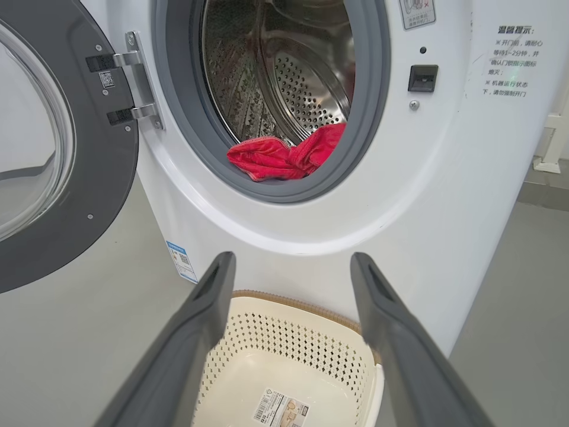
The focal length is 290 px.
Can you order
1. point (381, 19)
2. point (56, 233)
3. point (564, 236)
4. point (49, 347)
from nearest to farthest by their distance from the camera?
point (381, 19) → point (56, 233) → point (49, 347) → point (564, 236)

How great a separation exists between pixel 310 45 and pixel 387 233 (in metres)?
0.472

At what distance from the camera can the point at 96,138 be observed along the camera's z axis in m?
0.401

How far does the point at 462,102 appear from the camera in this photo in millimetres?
225

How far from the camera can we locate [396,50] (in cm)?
24.7

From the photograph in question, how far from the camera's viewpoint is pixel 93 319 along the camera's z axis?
0.625 m

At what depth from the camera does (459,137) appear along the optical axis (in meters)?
0.238

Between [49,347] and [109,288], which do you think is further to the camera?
[109,288]

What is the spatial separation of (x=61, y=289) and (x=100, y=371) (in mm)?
317

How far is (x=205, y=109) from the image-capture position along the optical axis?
18.48 inches

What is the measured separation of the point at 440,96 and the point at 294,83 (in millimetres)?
474

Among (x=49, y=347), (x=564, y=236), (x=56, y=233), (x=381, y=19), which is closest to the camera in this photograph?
(x=381, y=19)

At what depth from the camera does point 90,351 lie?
56.0 cm

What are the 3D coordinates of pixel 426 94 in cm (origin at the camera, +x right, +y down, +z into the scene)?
(12.2, -10.3, 25.0)

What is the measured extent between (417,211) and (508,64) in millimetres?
139

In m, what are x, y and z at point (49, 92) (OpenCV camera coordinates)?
(-0.288, -0.148, 0.343)

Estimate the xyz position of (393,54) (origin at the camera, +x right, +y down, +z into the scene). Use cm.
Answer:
(9.5, -13.8, 25.0)

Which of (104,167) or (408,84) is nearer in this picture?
(408,84)

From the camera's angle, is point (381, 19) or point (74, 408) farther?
point (74, 408)

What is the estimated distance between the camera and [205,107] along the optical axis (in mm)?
468

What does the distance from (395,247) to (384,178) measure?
0.255ft

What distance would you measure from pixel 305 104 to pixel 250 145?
0.290 metres

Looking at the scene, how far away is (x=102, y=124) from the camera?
1.320 feet
